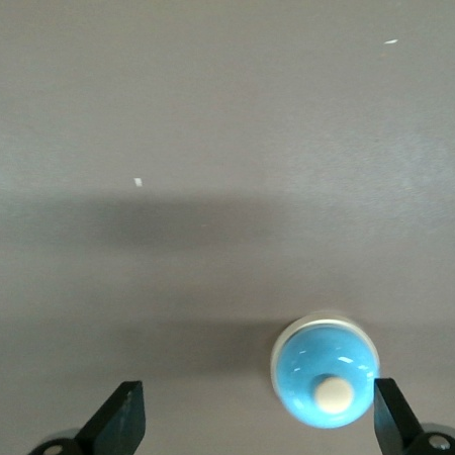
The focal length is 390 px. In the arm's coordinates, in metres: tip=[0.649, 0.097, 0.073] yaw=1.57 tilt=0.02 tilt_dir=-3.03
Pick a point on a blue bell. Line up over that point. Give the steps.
Blue bell: at (324, 358)
Spot straight below the gripper: (266, 329)
Error right in the picture ≈ 0.032 m
Error up in the picture ≈ -0.006 m
Picture right, in the arm's axes = (cos(yaw), sin(yaw)) = (cos(1.57), sin(1.57)) = (0.001, 1.000)
Picture up, in the arm's axes = (-sin(yaw), cos(yaw)) = (-1.000, 0.001)
Move = error right × picture right + error up × picture up = 0.032 × (0.001, 1.000) + (-0.006) × (-1.000, 0.001) = (0.006, 0.032) m
Target = tip + move = (0.649, 0.097) + (0.006, 0.032) = (0.655, 0.129) m
Length of the move = √(0.006² + 0.032²) = 0.033 m
Lined up before the move (within 0.02 m)? 0.033 ≥ 0.02, so no
